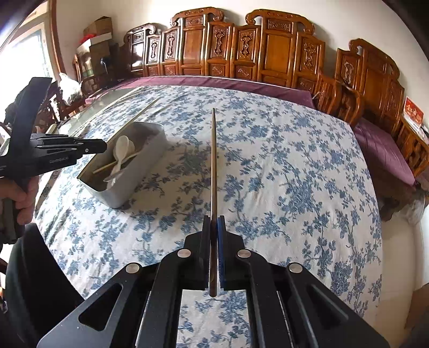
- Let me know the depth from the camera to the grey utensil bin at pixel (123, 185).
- Approximately 26.7 cm.
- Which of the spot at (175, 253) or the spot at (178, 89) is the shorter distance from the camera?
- The spot at (175, 253).
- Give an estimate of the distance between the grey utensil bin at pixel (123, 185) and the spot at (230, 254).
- Approximately 25.5 cm.
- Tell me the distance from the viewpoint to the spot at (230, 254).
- Approximately 8.0 cm.
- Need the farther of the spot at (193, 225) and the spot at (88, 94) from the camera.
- The spot at (88, 94).
